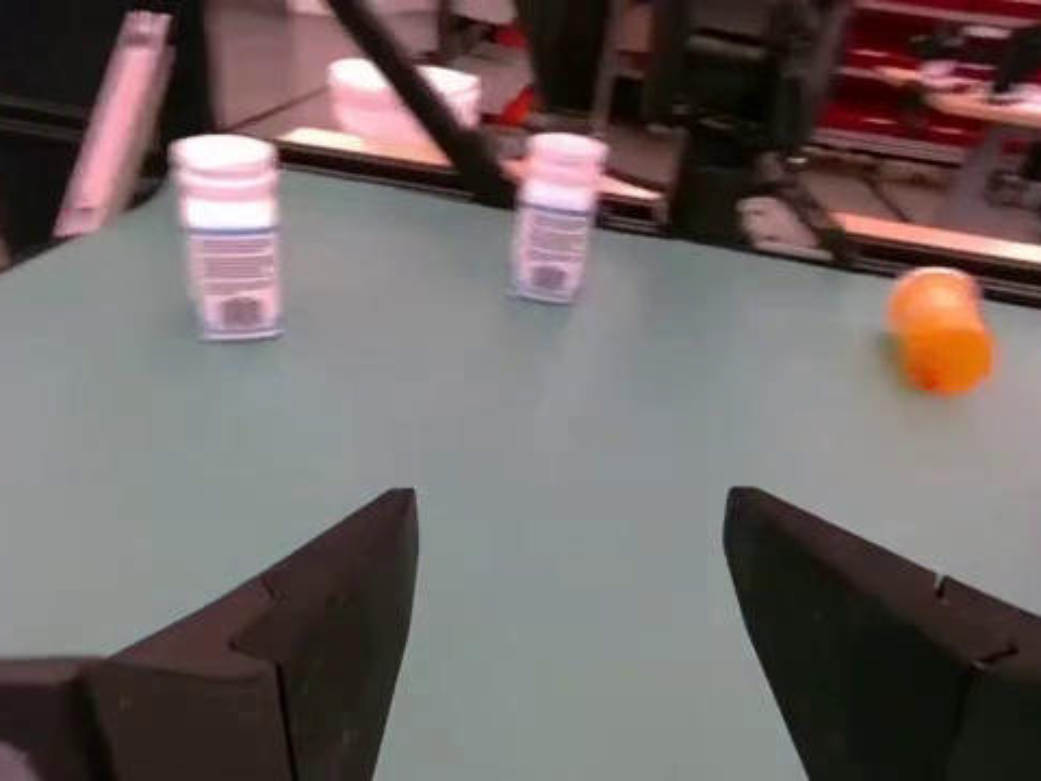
What width must the gripper clear to close on the small white bottle @ (226, 163)? ~37 millimetres.
Could you tell me how long the small white bottle @ (226, 163) is in the real world? ~89 millimetres.
Please tell me the depth of the small white bottle @ (226, 163) as seen from the camera. ~289 millimetres.
